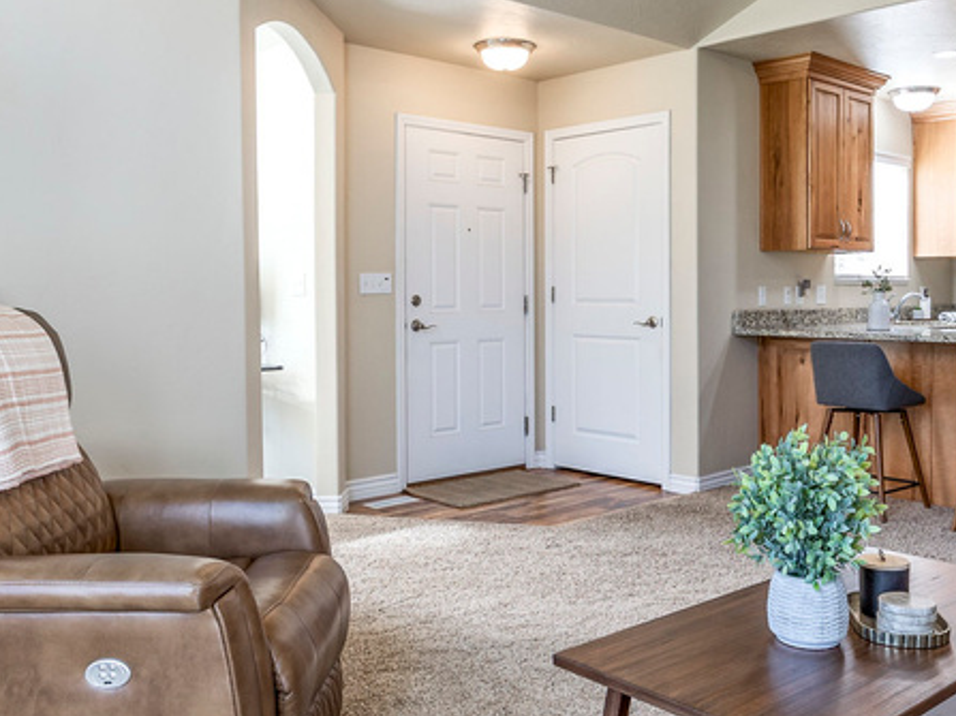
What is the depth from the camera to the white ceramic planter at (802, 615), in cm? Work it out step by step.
Opposite edges: (766, 608), (849, 608)
Real size across the view: about 15.0 cm
Size in pixels = 849 - 766 = 83 px
Focal length: about 970 px
Distance = focal length * real size / size in pixels = 970 * 15.0 / 83 = 175.3 cm
